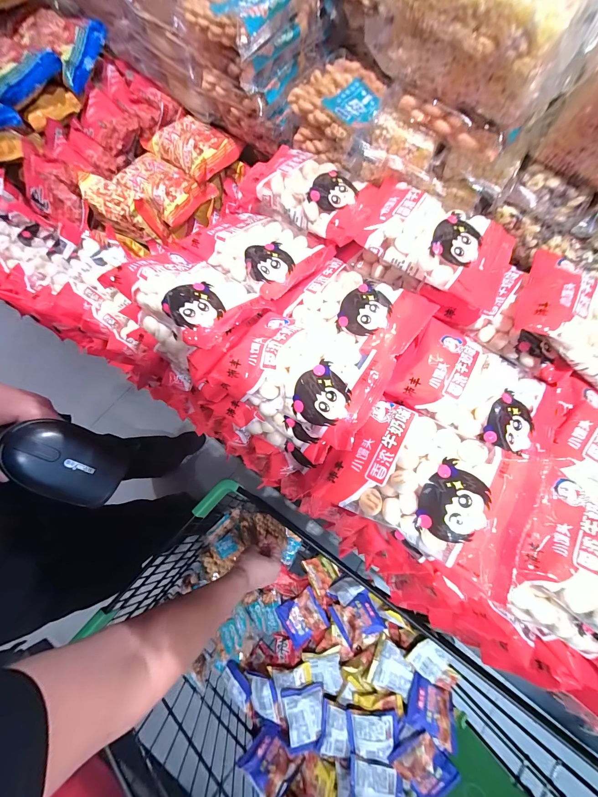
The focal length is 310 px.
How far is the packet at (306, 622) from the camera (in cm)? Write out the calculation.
Opposite edges: (289, 600), (316, 644)
True size ≈ 11.2 cm
Size in the image = √((316 - 289)² + (644 - 600)²) = 52 px
Distance from the camera = focal length × true size / size in the image = 310 × 11.2 / 52 = 66.8 cm
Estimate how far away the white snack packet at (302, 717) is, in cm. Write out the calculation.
Opposite edges: (300, 688), (311, 749)
True size ≈ 11.8 cm
Size in the image = √((311 - 300)² + (749 - 688)²) = 62 px
Distance from the camera = focal length × true size / size in the image = 310 × 11.8 / 62 = 59.0 cm
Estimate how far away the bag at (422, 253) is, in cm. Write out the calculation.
Opposite edges: (356, 204), (504, 274)
True size ≈ 12.0 cm
Size in the image = √((504 - 356)² + (274 - 204)²) = 164 px
Distance from the camera = focal length × true size / size in the image = 310 × 12.0 / 164 = 22.7 cm
